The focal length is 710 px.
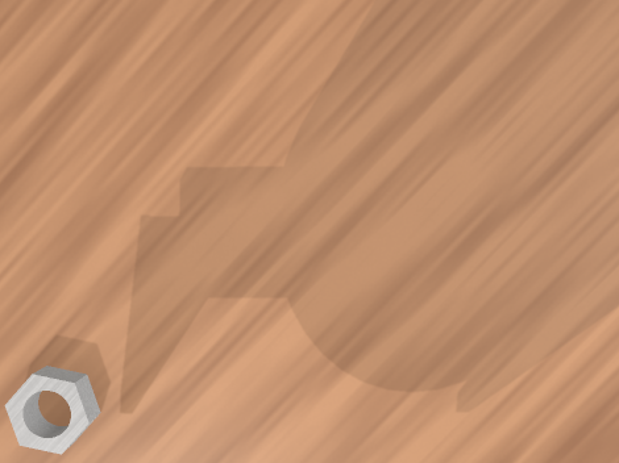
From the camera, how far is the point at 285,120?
18.7cm

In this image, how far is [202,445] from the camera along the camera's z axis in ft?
0.621

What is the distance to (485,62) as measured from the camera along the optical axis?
0.186 meters

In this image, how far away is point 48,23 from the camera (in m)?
0.187

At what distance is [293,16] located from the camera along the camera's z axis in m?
0.186

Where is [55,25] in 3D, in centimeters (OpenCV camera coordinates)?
(-6.6, -5.3, 18.7)

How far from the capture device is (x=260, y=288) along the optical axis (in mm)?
188

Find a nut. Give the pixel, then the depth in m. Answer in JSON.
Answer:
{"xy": [33, 420], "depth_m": 0.184}

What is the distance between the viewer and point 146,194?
188mm

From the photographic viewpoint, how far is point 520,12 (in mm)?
186
